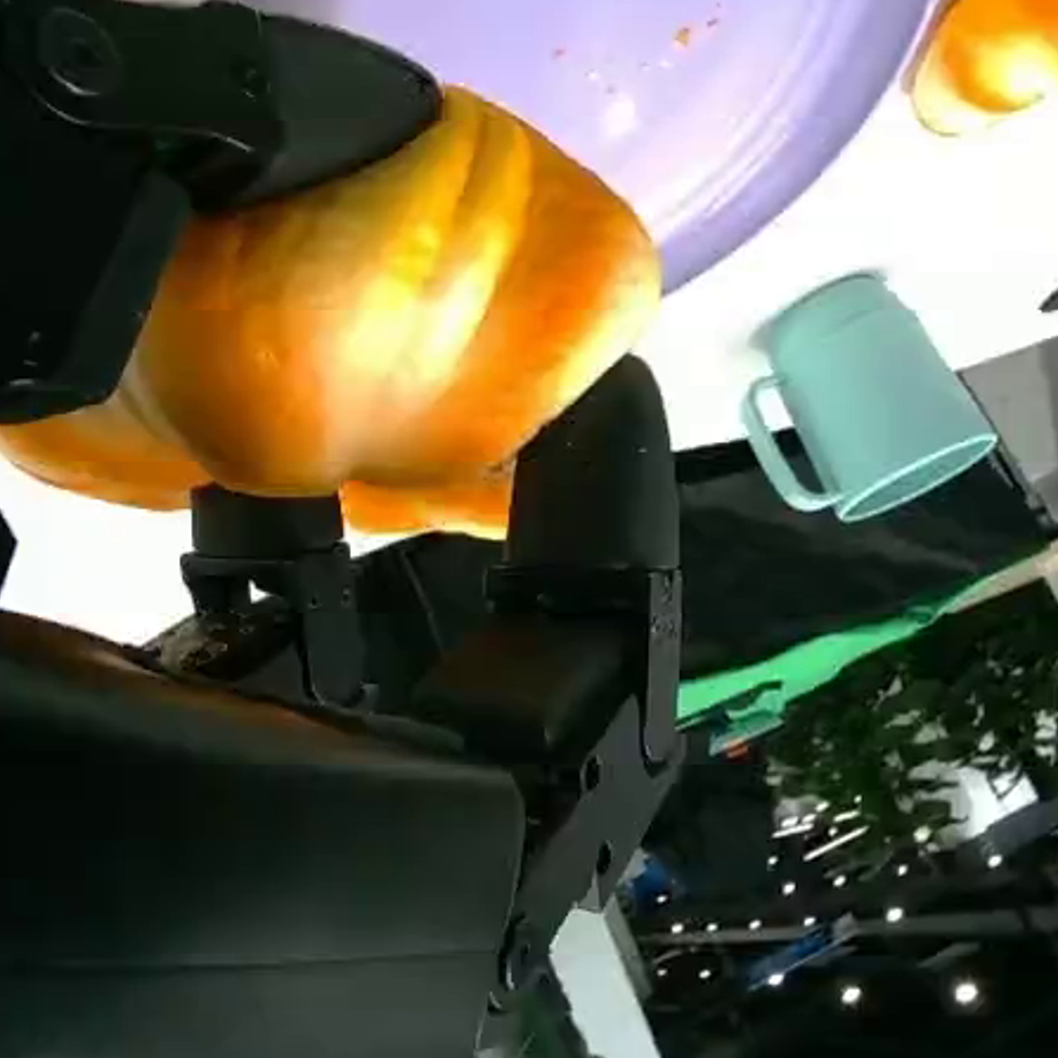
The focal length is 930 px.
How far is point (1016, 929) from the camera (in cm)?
455.7
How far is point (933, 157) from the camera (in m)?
0.347
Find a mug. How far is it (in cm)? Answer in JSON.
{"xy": [888, 424], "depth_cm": 39.7}
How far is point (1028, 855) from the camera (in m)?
4.591
